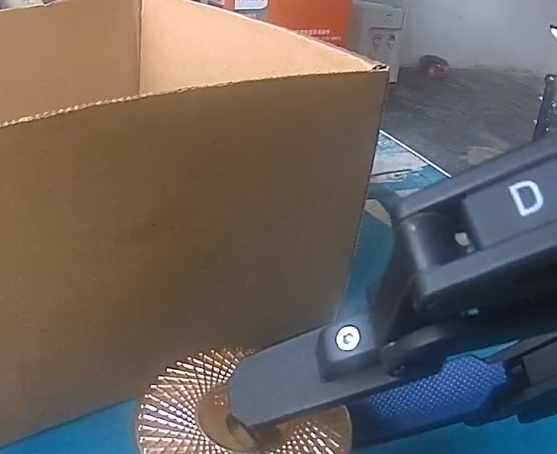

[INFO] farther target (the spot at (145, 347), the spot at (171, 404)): spot at (145, 347)
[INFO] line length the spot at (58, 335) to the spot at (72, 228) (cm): 3.9
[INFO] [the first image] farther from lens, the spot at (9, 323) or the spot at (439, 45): spot at (439, 45)
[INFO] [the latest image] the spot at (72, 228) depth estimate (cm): 15.3
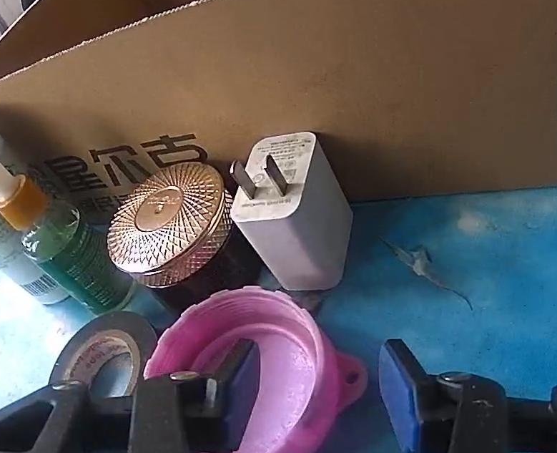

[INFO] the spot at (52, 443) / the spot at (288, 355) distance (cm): 11.5
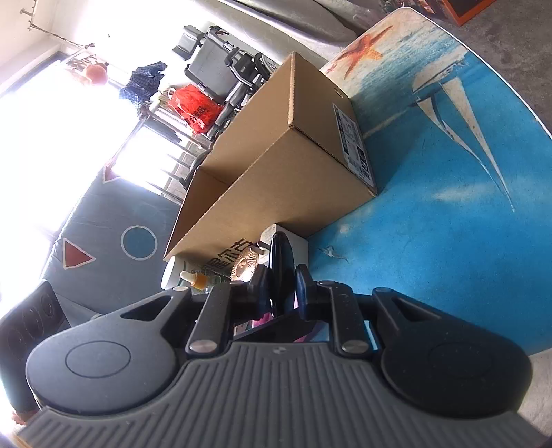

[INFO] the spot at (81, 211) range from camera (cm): 120.0
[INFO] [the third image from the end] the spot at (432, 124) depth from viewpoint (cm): 203.8
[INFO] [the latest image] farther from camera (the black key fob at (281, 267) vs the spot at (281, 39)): spot at (281, 39)
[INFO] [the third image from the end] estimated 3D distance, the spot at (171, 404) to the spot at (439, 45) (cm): 294.6
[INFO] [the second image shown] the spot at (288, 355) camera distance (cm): 17.6
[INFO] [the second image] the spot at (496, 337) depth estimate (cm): 17.7
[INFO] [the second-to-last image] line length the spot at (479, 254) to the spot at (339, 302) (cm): 5.9
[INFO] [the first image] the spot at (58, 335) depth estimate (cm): 16.8
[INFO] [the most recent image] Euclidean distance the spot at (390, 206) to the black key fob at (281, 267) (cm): 14.3
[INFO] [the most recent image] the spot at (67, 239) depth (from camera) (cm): 108.1
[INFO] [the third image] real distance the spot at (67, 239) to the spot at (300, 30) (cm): 167.7
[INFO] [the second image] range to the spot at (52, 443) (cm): 6.8
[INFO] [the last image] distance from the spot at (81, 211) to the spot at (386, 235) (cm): 160.8
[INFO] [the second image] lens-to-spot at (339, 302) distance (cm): 21.5
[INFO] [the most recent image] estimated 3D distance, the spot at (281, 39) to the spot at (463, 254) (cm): 136.8
